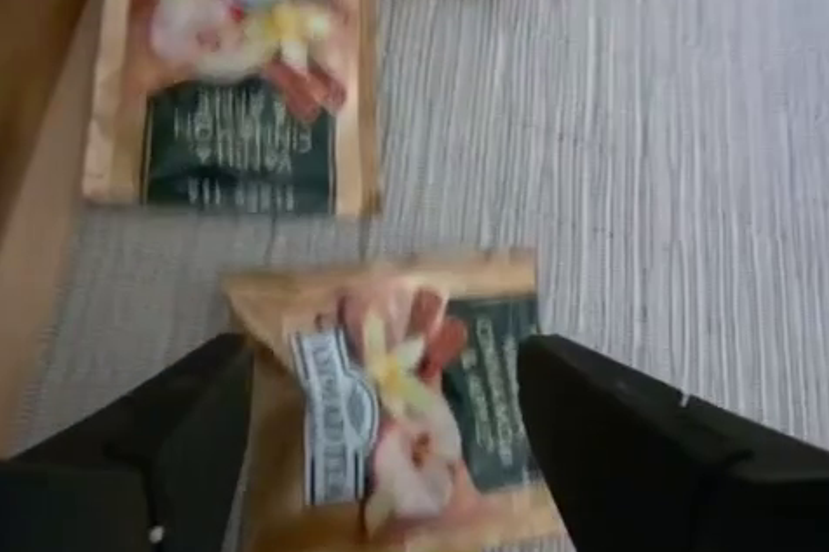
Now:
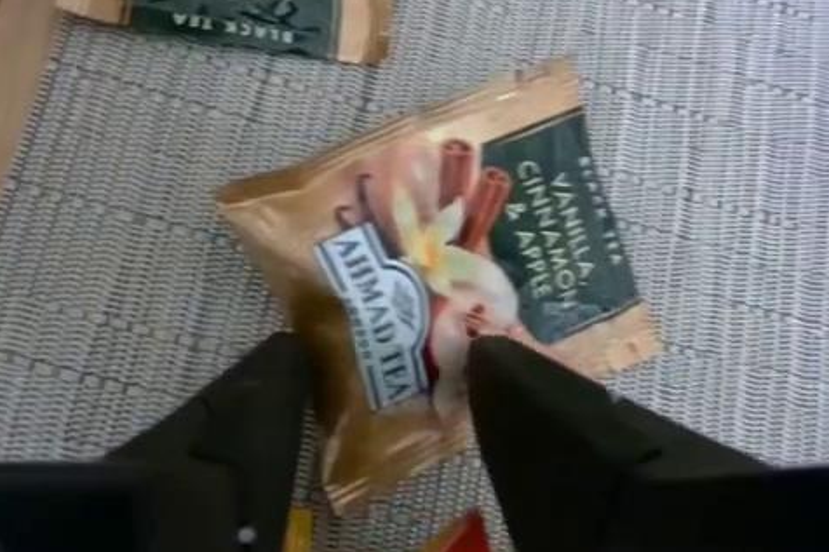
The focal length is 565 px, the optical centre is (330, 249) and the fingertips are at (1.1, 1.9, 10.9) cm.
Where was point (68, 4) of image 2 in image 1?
[89, 191]
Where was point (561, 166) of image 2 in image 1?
[512, 334]
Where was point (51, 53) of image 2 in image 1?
[74, 237]
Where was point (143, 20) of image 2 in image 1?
[159, 200]
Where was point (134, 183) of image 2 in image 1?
[157, 349]
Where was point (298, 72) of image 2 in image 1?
[300, 231]
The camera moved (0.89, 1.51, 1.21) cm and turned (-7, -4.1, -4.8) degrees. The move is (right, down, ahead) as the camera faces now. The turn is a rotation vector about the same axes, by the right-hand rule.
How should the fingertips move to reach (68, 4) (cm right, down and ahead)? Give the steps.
Match in image 1: (89, 191)
Lens distortion: small
Without the rotation = (89, 191) rotated by (7, 4.1, 4.8) degrees = (139, 104)
Shift in y = 104 - 4 = 100 px
Pixels from centre = 104 - 249 = -145 px
Depth = (focal length * move down - pixels from centre * move ahead) / shift = (565 * 1.51 - (-145) * 1.21) / 100 = (853.15 - (-175.45)) / 100 = 1028.6 / 100 = 10.3 cm
Right of the camera = (x - centre x) * depth / focal length = (68 - 330) * 10.3 / 565 = -4.8 cm
Down from the camera = (y - centre y) * depth / focal length = (4 - 249) * 10.3 / 565 = -4.5 cm
Offset = (right, down, depth) - fingertips = (-4.8, -4.5, 10.3) - (1.1, 1.9, 10.9) = (-5.9, -6.4, -0.6) cm
Is that point where the fingertips would close? no
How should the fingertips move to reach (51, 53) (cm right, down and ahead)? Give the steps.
Match in image 1: (74, 237)
Lens distortion: small
Without the rotation = (74, 237) rotated by (7, 4.1, 4.8) degrees = (123, 149)
Shift in y = 149 - 53 = 96 px
Pixels from centre = 149 - 249 = -100 px
Depth = (focal length * move down - pixels from centre * move ahead) / shift = (565 * 1.51 - (-100) * 1.21) / 96 = (853.15 - (-121)) / 96 = 974.15 / 96 = 10.1 cm
Right of the camera = (x - centre x) * depth / focal length = (51 - 330) * 10.1 / 565 = -5.0 cm
Down from the camera = (y - centre y) * depth / focal length = (53 - 249) * 10.1 / 565 = -3.5 cm
Offset = (right, down, depth) - fingertips = (-5.0, -3.5, 10.1) - (1.1, 1.9, 10.9) = (-6.1, -5.4, -0.8) cm
Is that point where the fingertips would close? no
